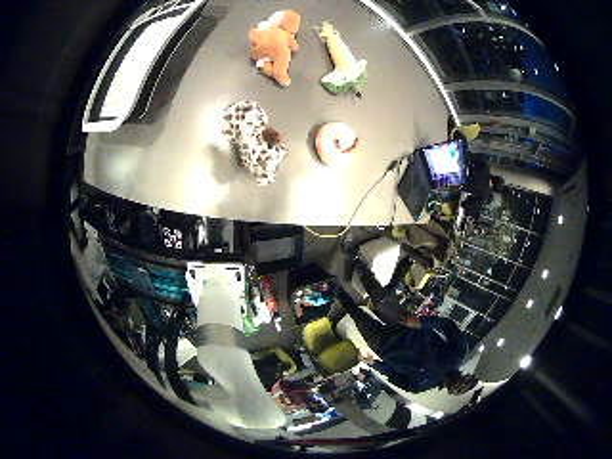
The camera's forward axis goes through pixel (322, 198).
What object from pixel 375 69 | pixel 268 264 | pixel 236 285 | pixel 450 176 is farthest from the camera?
pixel 268 264

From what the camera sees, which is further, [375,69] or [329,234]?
[329,234]

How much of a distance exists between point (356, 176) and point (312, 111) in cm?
24.5

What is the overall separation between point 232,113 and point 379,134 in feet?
1.54

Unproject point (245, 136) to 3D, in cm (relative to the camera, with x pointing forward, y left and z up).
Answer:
(22.5, 13.9, 9.7)

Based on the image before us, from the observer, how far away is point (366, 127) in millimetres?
448

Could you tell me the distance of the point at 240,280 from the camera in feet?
0.88

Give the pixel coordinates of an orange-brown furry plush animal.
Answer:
[274, 46]

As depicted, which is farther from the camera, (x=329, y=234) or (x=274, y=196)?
(x=329, y=234)

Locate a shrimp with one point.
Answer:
(333, 140)

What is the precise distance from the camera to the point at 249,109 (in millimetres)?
212

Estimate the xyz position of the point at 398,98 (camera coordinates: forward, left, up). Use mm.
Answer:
(504, -324, 403)

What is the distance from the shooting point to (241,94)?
255 mm

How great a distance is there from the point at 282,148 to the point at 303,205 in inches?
6.92

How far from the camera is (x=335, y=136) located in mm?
363

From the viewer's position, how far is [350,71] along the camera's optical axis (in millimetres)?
309

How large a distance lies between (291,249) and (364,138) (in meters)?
1.03

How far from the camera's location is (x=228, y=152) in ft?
0.90

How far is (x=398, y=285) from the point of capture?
1.96 meters
